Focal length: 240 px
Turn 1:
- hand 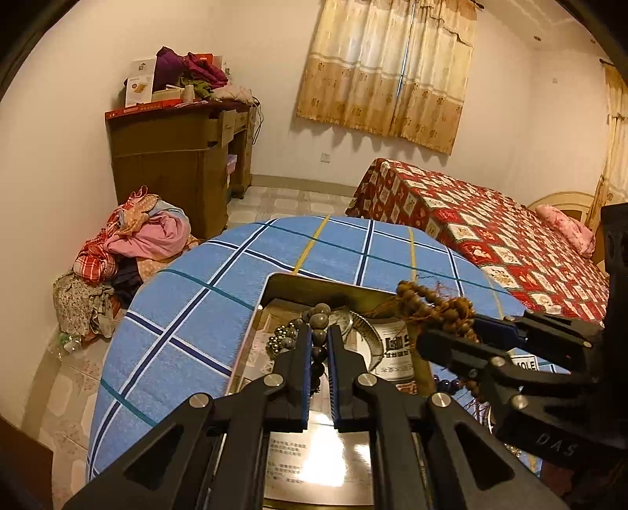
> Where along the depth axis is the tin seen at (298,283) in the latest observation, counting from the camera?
about 23.8 cm
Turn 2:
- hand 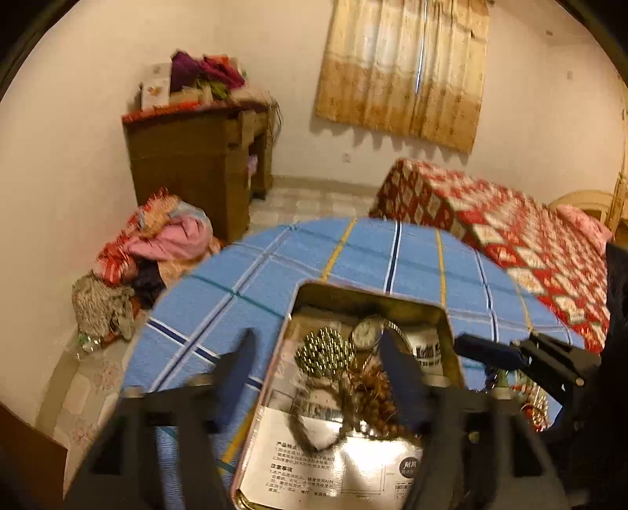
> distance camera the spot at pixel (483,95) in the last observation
about 137.9 cm
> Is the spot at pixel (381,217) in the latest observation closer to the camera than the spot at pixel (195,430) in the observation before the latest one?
no
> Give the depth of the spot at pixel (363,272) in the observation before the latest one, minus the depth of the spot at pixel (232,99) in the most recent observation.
-73.6 cm
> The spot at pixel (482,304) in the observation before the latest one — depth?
about 30.1 cm
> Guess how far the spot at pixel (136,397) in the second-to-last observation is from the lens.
about 13.3 cm
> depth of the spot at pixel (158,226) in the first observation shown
about 88.1 cm
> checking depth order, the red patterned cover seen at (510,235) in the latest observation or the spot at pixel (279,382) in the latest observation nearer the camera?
the spot at pixel (279,382) in the latest observation
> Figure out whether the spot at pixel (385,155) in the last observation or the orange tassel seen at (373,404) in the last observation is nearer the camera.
the orange tassel seen at (373,404) in the last observation
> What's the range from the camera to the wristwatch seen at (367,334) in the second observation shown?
about 21.7 cm
